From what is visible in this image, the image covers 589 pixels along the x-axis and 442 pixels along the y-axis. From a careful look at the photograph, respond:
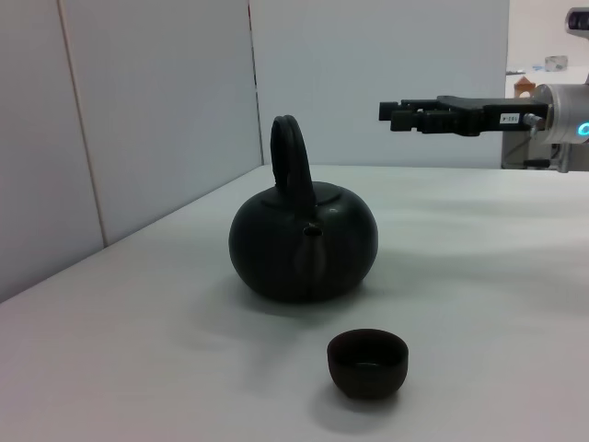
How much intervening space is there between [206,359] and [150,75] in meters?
0.43

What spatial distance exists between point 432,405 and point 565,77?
211.8cm

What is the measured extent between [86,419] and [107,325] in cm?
12.7

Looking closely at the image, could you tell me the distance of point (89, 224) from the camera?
2.092 feet

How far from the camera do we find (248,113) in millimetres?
937

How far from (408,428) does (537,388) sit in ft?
0.30

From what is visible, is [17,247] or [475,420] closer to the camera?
[475,420]

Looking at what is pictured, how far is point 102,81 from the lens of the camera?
0.64 m

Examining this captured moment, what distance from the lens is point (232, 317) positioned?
1.548ft

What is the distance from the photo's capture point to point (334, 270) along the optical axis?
45.0 cm

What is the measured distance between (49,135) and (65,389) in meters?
0.29

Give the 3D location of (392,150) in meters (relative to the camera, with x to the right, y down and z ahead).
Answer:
(0.169, -0.118, 0.910)

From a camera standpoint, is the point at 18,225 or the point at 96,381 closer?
the point at 96,381

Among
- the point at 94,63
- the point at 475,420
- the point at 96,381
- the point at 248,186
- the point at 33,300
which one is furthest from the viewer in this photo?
the point at 248,186

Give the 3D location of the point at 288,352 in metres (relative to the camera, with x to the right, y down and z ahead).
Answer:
(0.000, 0.095, 0.413)

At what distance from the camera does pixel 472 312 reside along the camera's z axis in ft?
1.46

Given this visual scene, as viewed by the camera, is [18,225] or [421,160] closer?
[18,225]

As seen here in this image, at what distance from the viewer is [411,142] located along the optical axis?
0.89 m

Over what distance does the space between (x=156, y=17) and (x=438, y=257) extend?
45.9 centimetres

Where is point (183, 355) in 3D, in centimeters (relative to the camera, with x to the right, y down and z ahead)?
(-7.8, 9.9, 42.1)

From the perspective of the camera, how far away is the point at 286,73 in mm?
929

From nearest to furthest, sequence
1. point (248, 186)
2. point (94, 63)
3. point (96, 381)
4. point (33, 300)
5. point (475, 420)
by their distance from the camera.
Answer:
point (475, 420) → point (96, 381) → point (33, 300) → point (94, 63) → point (248, 186)

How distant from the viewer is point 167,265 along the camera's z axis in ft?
1.94
